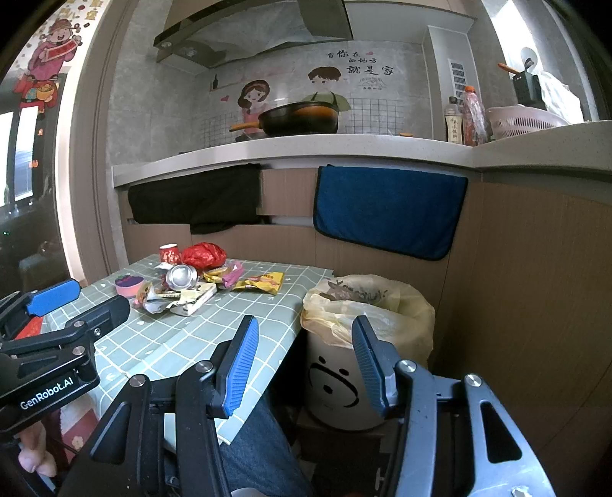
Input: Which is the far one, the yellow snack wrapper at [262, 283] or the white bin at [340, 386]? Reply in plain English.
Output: The yellow snack wrapper is more distant.
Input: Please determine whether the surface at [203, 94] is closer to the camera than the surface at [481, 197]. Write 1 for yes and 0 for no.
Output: 0
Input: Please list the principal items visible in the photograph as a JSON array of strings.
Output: ["wok", "range hood", "black cloth", "blue towel", "table with a checked covering", "red cup", "red plastic bag", "metal can", "snack wrappers", "lined bin", "bottles", "pink basket", "gripper jaws"]
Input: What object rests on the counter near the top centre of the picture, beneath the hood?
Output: It is a dark wok with a wooden-looking handle.
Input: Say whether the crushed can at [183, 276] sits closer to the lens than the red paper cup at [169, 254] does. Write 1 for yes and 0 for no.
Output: 1
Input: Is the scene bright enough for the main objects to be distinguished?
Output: Yes, the scene is lit well enough for the main objects to be distinguished.
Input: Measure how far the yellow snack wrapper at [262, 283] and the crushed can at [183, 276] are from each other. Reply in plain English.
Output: About 16.7 cm, straight-line.
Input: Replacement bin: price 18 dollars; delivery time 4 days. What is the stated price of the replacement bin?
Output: The stated price of the replacement bin is 18 dollars.
